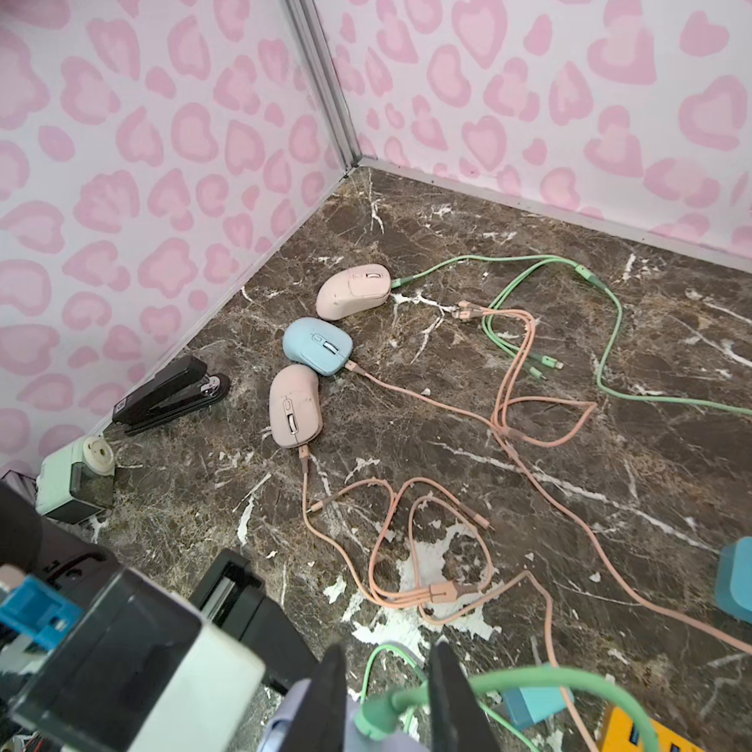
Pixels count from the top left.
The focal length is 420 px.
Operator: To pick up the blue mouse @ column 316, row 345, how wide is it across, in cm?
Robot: The real width of the blue mouse @ column 316, row 345 is roughly 5.8 cm.
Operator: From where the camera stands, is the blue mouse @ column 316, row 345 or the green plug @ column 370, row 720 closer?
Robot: Out of the blue mouse @ column 316, row 345 and the green plug @ column 370, row 720, closest to the camera is the green plug.
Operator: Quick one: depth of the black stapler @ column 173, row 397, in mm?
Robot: The black stapler @ column 173, row 397 is at a depth of 583 mm.
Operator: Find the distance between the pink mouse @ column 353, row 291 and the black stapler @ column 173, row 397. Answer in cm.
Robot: Measured point to point, the pink mouse @ column 353, row 291 and the black stapler @ column 173, row 397 are 28.5 cm apart.
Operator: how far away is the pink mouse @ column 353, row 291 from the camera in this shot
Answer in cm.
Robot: From where the picture was taken, the pink mouse @ column 353, row 291 is about 55.3 cm away.
